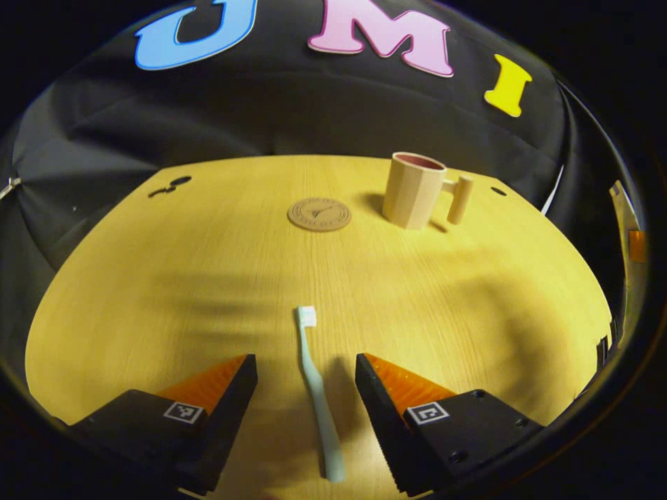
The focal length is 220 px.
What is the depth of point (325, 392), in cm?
13.5
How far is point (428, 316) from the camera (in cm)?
18.2
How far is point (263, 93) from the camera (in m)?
0.355
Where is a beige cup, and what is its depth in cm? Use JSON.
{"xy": [416, 183], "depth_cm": 23.7}
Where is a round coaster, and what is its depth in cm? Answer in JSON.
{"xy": [322, 215], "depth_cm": 31.5}
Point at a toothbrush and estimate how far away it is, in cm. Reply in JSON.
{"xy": [306, 317], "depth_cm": 18.3}
